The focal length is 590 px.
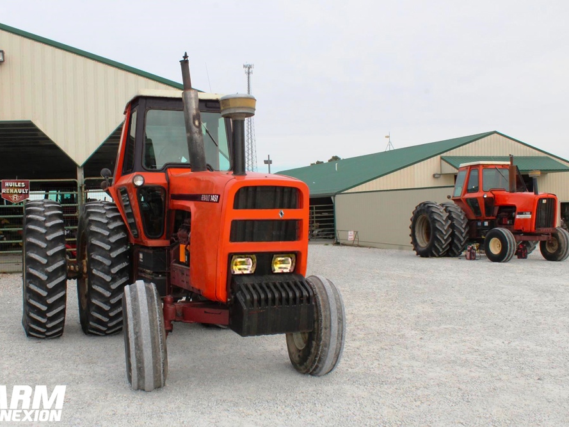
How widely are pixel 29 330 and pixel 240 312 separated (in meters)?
2.80

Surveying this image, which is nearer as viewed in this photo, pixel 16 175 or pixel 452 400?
pixel 452 400

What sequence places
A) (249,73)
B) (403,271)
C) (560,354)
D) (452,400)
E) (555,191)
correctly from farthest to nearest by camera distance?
(249,73) → (555,191) → (403,271) → (560,354) → (452,400)

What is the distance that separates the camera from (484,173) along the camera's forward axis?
14323 millimetres

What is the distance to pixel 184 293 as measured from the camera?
5.22 m

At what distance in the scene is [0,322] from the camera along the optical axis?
6.83 meters

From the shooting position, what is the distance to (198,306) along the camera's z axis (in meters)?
4.53

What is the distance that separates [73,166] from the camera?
2350cm

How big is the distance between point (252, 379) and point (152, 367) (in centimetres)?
86

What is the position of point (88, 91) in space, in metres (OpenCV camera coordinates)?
(-4.13, -2.56, 12.39)

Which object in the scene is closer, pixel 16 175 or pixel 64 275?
pixel 64 275

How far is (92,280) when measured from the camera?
5.42 m

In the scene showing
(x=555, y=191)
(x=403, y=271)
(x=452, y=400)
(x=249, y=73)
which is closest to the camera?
(x=452, y=400)

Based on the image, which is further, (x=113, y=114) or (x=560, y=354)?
(x=113, y=114)

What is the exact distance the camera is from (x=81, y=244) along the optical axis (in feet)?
20.5

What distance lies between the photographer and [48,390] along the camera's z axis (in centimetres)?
438

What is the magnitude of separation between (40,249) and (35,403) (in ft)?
6.30

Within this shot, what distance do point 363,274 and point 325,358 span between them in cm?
685

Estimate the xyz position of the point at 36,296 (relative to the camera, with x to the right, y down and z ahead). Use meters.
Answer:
(-2.37, 0.79, 5.60)

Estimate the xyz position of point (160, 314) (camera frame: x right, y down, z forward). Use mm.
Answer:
(-906, 742, 4319)

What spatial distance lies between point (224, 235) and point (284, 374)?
1.36 metres

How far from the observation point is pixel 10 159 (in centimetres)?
2058

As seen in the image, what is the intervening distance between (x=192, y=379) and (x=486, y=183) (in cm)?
1129
